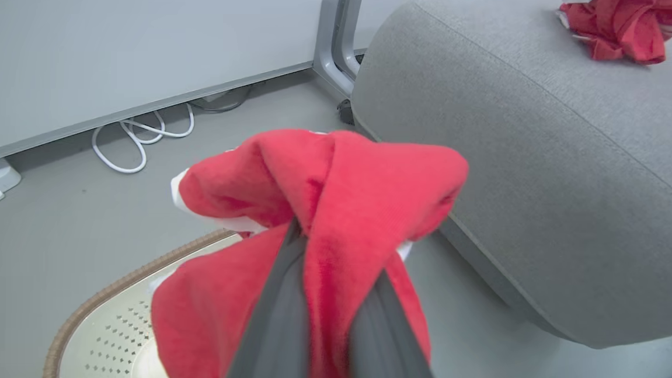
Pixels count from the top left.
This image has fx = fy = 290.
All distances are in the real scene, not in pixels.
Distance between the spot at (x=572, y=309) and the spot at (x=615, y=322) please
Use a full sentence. Taking depth into account, the spot at (x=572, y=309) and the spot at (x=615, y=322) are 42 millimetres apart.
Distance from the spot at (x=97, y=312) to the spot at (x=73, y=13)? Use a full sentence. The Euclidean distance from the spot at (x=73, y=13) to the spot at (x=97, y=312) measures 402 millimetres.
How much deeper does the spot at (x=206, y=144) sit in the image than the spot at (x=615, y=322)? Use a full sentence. The additional distance from the camera to the spot at (x=206, y=144), beyond the spot at (x=615, y=322), is 286 millimetres.
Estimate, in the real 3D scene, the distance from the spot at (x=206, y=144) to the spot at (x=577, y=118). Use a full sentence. The segment joining the spot at (x=206, y=144) and the spot at (x=577, y=118) has a length of 625 millimetres.
